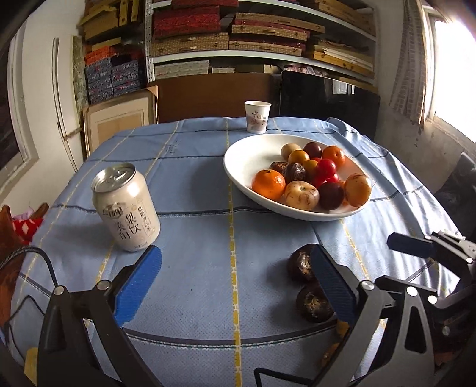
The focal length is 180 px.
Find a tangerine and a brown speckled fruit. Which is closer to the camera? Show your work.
Tangerine: at (268, 183), depth: about 23.0 cm
Brown speckled fruit: at (313, 305), depth: about 12.9 cm
Depths: 12.9 < 23.0
Answer: brown speckled fruit
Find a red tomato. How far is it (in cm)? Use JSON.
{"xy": [326, 168], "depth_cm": 24.0}
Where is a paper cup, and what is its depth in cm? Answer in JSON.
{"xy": [256, 110], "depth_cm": 43.9}
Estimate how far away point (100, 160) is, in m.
0.359
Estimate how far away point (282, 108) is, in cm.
114.3
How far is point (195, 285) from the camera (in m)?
0.165
